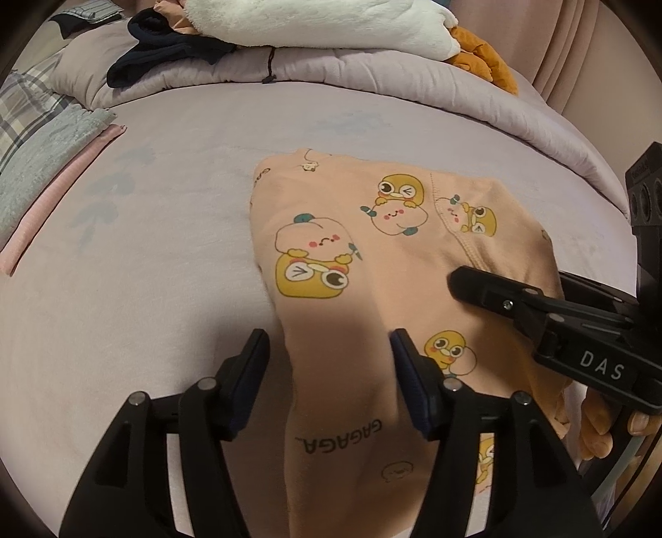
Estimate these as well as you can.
Q1. If you measured from the camera, would the surface at column 354, row 385 or the surface at column 498, row 89 be closer?
A1. The surface at column 354, row 385

Q2. How far into the scene is the surface at column 312, row 311, counting from the camera? Use meters.
A2. 0.097 m

Q3. What's the distance between the surface at column 159, row 312 and the surface at column 341, row 84? Use meters.
A3. 0.396 m

Q4. What is the distance between the surface at column 249, row 84 and the surface at column 436, row 317, measured point to point? Use meters.
A4. 0.421 m

Q5. For this image, determine the depth of the surface at column 341, row 84. Use meters.
A5. 0.325 m

Q6. closer one? the surface at column 159, row 312 / the surface at column 249, row 84
A6. The surface at column 159, row 312

Q7. Find the distance between the surface at column 436, row 317 and the camera. Use meters.
A7. 0.123 m

Q8. How far do you reckon the surface at column 354, row 385 is from the surface at column 312, row 311? Use meters.
A8. 0.032 m

